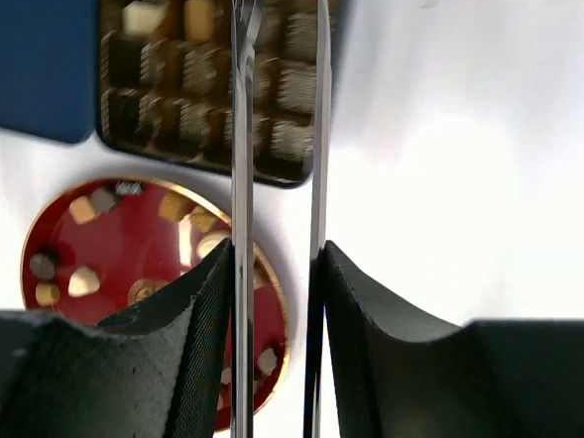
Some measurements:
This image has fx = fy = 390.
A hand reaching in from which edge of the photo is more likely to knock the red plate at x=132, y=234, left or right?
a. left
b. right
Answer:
a.
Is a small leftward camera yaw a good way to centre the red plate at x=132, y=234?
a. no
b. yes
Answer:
b.
